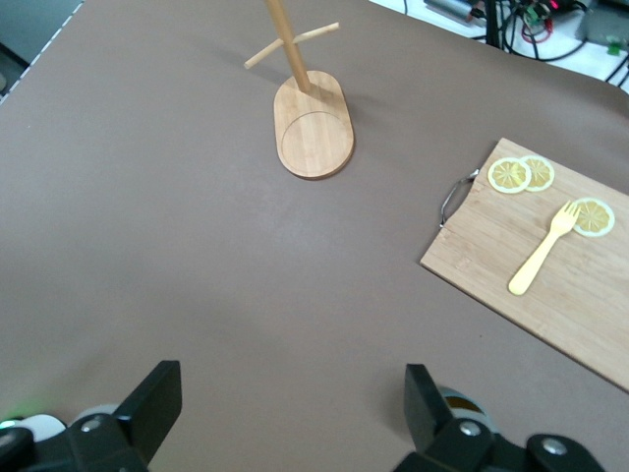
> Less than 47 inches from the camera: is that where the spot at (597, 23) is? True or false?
true
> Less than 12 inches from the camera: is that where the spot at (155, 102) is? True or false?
false
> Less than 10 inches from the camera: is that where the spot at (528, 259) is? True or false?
false
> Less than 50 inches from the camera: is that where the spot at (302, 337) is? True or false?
true
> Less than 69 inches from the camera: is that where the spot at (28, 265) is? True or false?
true
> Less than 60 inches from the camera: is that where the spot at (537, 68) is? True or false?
true
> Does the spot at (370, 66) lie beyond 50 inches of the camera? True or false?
false
